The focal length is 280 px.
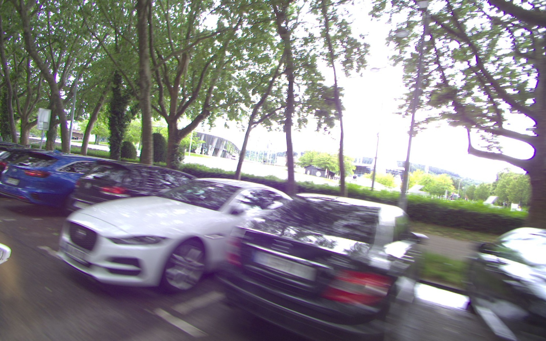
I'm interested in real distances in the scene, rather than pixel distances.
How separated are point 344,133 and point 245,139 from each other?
6485 mm

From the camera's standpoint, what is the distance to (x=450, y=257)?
7742mm

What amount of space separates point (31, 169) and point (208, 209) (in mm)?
4947

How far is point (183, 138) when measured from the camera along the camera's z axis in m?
21.2

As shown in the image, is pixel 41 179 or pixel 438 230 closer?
pixel 41 179

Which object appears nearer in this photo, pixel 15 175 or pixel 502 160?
pixel 15 175

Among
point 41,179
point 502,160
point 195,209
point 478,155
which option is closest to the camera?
point 195,209

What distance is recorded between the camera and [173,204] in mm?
4009

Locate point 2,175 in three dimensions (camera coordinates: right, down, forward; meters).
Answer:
(-6.21, -0.06, 6.41)

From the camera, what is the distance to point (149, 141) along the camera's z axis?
38.9ft

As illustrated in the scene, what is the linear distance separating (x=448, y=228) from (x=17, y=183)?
49.3ft

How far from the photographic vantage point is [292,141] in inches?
337

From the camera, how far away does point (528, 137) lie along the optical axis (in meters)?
11.0

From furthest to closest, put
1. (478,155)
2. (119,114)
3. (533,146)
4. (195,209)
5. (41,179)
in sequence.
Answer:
(119,114) > (478,155) > (533,146) > (41,179) > (195,209)

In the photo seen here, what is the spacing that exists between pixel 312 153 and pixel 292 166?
72.1 meters

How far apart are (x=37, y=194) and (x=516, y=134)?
16.7 m

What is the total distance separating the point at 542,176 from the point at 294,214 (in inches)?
475

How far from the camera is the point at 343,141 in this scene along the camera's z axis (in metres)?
13.9

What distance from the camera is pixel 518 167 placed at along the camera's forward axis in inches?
439

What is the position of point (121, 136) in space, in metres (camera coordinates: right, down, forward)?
(-13.61, -3.56, 24.92)

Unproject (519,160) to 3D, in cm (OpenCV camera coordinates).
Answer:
(973, -67, 1113)

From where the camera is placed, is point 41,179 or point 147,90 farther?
point 147,90

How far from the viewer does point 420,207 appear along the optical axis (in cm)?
1340
